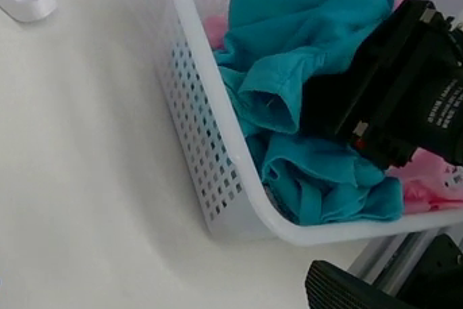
the basket at (239, 211) sideways distance from gripper	5.7 cm to the right
the basket at (239, 211) along-axis offset from fingertips	15.3 cm
the cloth at (431, 180) along-axis distance ahead of gripper	21.4 cm
